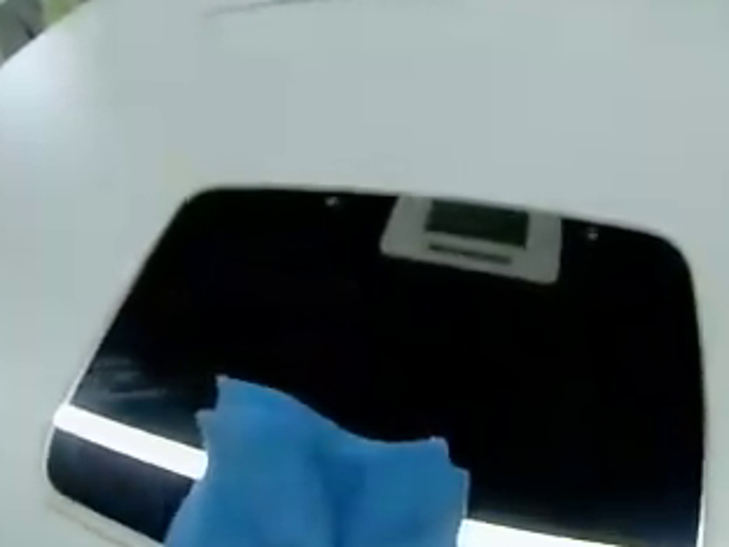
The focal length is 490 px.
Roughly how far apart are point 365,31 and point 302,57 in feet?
0.190

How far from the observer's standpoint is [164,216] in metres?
0.239

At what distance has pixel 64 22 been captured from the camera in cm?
72.6

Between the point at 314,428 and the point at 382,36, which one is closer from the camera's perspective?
the point at 314,428

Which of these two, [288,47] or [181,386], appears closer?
[181,386]

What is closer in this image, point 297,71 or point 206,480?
point 206,480

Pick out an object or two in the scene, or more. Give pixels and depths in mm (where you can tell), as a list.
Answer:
- dark mirror (449, 370)
- blue cleaning cloth (321, 499): 109 mm

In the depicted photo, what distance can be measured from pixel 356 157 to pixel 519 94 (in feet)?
0.361

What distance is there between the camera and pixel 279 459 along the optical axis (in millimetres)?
114

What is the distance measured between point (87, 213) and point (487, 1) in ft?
1.186

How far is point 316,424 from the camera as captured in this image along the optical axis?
0.125 m

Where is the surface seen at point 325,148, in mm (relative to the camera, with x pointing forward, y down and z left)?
(253, -66, 19)

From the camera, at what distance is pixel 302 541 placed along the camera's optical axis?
0.102 meters

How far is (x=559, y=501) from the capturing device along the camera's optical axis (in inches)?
4.82

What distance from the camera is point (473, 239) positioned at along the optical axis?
0.625 feet

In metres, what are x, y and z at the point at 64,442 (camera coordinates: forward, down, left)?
(0.154, 0.062, 0.114)

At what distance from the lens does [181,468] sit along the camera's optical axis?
0.471 feet

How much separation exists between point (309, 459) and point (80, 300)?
160 mm
